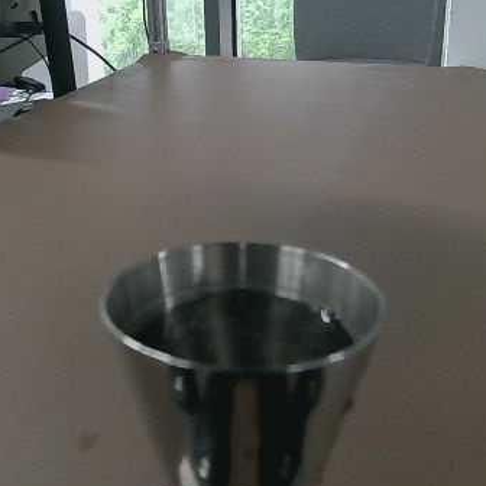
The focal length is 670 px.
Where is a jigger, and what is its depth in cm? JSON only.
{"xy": [248, 339], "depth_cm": 12.2}
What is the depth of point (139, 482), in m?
0.347
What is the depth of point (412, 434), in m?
0.368
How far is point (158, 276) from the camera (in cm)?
12.5
